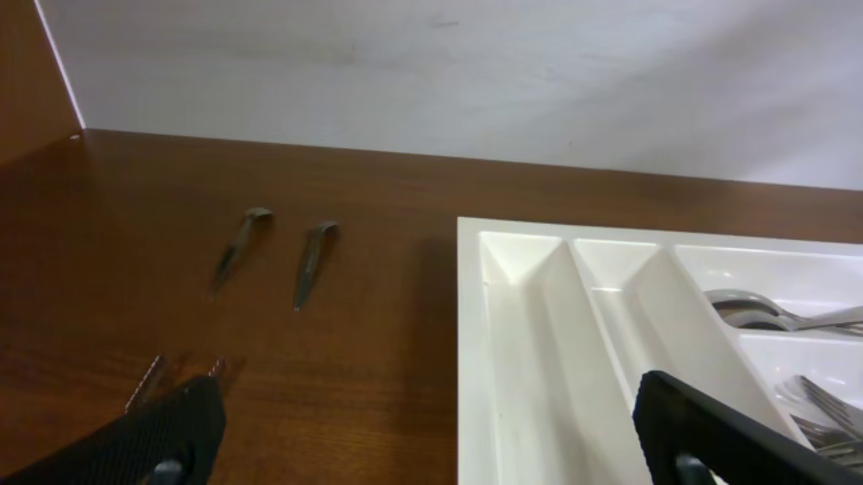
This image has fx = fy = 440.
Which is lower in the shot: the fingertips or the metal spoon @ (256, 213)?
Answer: The fingertips are lower in the shot.
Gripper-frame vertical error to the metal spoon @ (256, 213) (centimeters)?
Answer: The gripper should go 10.0 centimeters down.
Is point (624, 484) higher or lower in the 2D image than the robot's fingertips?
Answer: Point (624, 484) is lower in the 2D image.
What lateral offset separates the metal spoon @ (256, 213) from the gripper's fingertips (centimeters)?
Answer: From here, 18.4 centimeters to the left.
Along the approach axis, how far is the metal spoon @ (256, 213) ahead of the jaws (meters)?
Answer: 0.352 meters or so.
